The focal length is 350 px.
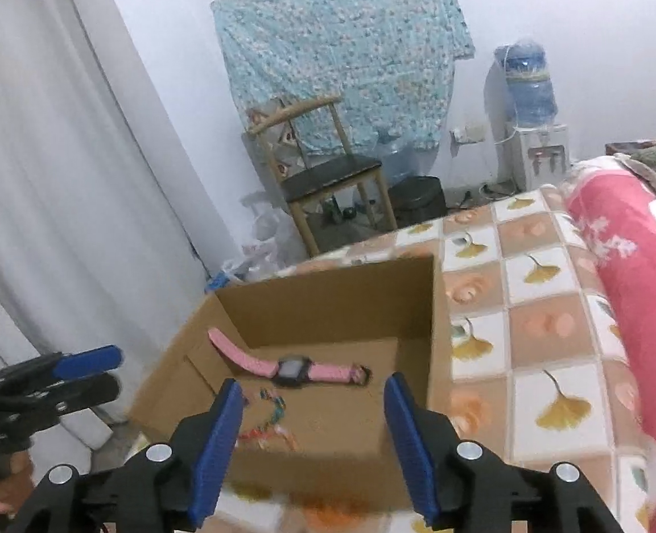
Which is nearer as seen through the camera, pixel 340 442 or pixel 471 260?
pixel 340 442

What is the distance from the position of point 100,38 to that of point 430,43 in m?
1.611

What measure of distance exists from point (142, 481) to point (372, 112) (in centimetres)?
188.5

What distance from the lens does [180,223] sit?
68.72 inches

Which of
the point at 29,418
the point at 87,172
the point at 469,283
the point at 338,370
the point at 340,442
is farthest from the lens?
the point at 87,172

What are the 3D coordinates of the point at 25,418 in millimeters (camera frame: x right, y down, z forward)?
(-154, 73, 115)

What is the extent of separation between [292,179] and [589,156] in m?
1.526

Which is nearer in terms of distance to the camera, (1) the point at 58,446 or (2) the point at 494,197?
(1) the point at 58,446

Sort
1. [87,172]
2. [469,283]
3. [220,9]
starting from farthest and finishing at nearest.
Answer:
[220,9] → [87,172] → [469,283]

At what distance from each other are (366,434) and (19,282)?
1.301m

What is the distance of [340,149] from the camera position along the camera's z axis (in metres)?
1.858

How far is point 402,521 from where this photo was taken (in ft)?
0.737

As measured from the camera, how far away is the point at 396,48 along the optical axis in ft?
4.845

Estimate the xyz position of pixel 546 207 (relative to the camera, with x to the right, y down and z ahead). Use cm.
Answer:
(35.2, -10.3, 48.1)

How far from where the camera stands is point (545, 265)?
1.264 ft

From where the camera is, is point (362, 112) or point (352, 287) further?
point (362, 112)

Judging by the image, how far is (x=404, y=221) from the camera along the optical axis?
1.514 m

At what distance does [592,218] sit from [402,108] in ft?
4.698

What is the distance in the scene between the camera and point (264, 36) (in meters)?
1.582

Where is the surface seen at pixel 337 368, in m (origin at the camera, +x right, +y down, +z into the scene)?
(0.012, 0.117, 0.389)

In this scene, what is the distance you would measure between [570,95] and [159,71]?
195.5 centimetres

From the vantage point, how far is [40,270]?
0.994 meters

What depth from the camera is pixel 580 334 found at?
282 millimetres
